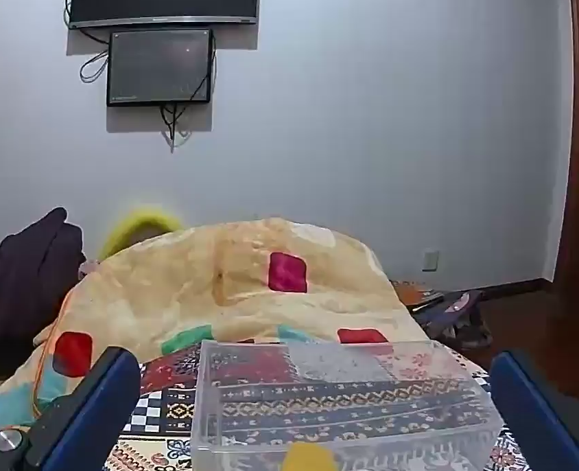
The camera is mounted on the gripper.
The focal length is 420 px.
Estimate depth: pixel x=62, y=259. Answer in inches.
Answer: I'd estimate 34.5 in.
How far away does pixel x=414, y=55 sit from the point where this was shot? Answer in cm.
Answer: 167.8 cm.
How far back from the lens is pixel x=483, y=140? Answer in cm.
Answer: 186.5 cm or so.
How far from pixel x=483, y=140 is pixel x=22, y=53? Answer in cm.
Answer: 209.6 cm
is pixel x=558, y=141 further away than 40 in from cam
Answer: yes
